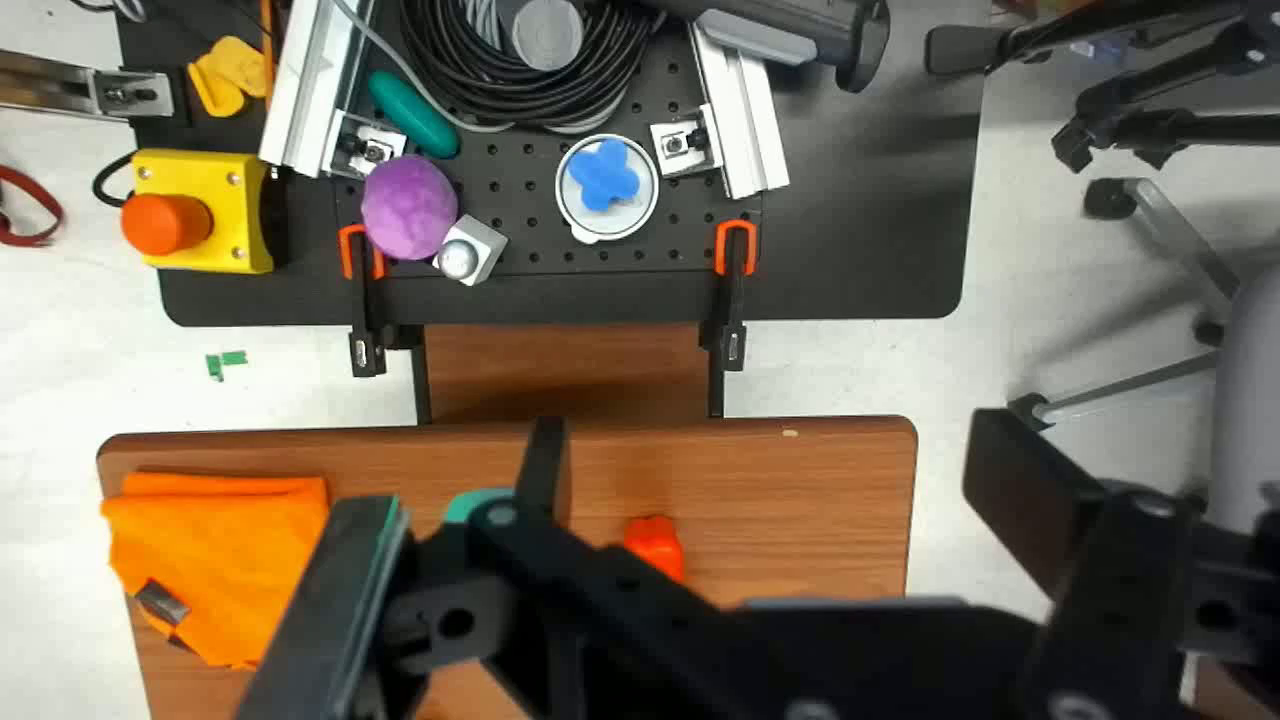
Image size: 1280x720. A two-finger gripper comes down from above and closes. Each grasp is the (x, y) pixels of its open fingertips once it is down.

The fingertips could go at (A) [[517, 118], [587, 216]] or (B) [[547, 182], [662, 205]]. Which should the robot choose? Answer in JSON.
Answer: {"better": "B", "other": "blocked"}

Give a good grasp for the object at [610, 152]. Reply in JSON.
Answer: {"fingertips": [[547, 188], [665, 195]]}

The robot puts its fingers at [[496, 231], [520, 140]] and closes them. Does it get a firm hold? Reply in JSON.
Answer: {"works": false, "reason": "finger_hits_object"}

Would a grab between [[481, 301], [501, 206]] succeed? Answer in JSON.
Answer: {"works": true}

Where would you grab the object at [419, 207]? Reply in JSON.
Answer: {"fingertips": [[414, 272], [456, 162]]}

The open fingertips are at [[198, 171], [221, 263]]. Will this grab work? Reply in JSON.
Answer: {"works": false, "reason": "slips"}

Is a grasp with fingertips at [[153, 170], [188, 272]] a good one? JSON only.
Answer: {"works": true}

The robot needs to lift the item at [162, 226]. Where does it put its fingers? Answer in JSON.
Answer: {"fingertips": [[158, 175], [184, 267]]}

